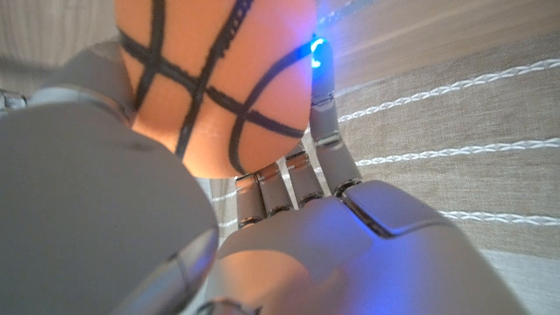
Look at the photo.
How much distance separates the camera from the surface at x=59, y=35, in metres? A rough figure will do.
0.29 metres or so.
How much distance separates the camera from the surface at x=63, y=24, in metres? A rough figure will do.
0.26 metres or so.
